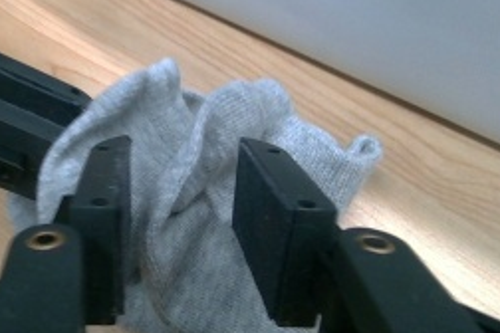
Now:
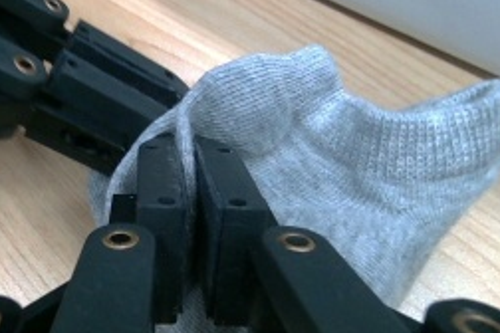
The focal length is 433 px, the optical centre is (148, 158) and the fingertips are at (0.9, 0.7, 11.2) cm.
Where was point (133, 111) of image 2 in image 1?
[27, 133]
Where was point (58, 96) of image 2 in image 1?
out of view
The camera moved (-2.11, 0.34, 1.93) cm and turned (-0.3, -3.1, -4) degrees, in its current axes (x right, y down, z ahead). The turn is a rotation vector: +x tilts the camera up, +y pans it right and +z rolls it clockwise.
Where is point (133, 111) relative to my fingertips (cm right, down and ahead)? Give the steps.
Match in image 1: (27, 133)
Lens distortion: small
Without the rotation = (27, 133) rotated by (0.3, 3.1, 4) degrees = (54, 124)
Disparity in x = 54 - 133 = -79 px
Pixels from centre = 54 - 148 = -94 px
Depth = (focal length * move right - pixels from centre * move ahead) / disparity = (433 * (-2.11) - (-94) * 1.93) / (-79) = (-913.63 - (-181.42)) / (-79) = -732.21 / (-79) = 9.3 cm
Right of the camera = (x - centre x) * depth / focal length = (133 - 148) * 9.3 / 433 = -0.3 cm
Down from the camera = (y - centre y) * depth / focal length = (111 - 158) * 9.3 / 433 = -1.0 cm
From the fingertips = (right, down, depth) - fingertips = (-0.3, -1.0, 9.3) - (0.9, 0.7, 11.2) = (-1.2, -1.7, -1.9) cm
Between the fingers? no
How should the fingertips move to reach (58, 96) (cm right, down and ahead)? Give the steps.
Match in image 1: out of view, so can't triangulate
Estimated depth: about 9.1 cm
Right of the camera = (x - centre x) * depth / focal length = (58 - 148) * 9.1 / 433 = -1.9 cm
Down from the camera = (y - centre y) * depth / focal length = (96 - 158) * 9.1 / 433 = -1.3 cm
From the fingertips = (right, down, depth) - fingertips = (-1.9, -1.3, 9.1) - (0.9, 0.7, 11.2) = (-2.8, -2.0, -2.1) cm
Between the fingers? no
